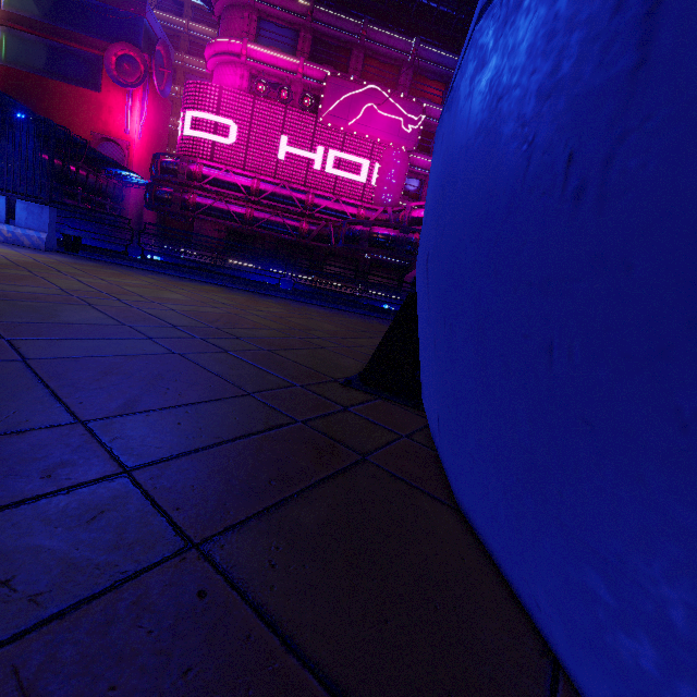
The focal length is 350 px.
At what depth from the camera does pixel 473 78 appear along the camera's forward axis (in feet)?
3.68

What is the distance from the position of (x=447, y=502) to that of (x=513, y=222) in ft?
3.79

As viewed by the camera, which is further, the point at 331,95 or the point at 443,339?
the point at 331,95

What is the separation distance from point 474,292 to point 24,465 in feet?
5.07

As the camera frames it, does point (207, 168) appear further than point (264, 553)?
Yes

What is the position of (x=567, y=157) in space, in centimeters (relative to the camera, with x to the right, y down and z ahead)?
(42, -36, 67)

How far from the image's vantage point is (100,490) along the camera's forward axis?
111 centimetres

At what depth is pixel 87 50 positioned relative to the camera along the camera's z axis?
36.1 m

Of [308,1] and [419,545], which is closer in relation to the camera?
[419,545]

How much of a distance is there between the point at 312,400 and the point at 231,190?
118ft

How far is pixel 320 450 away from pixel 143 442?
76 centimetres

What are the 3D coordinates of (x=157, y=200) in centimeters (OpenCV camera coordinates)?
(-1741, -1344, 3175)

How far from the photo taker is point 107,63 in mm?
35406

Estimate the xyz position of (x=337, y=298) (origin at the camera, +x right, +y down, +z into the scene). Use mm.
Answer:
(-442, -1914, 13461)

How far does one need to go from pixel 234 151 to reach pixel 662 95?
37702mm

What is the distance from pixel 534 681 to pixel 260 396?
1749 mm

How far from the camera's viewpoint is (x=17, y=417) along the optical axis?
1.40 metres

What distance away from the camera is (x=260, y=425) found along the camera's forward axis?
1805 millimetres

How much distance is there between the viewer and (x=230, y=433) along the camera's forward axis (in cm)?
165

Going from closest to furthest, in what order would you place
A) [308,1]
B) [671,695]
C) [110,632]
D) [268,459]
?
[671,695] < [110,632] < [268,459] < [308,1]

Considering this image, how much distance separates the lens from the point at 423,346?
1893 mm

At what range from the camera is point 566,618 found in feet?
2.51

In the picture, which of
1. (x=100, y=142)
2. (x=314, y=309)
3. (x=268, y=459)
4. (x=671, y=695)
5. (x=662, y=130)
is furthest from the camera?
(x=100, y=142)
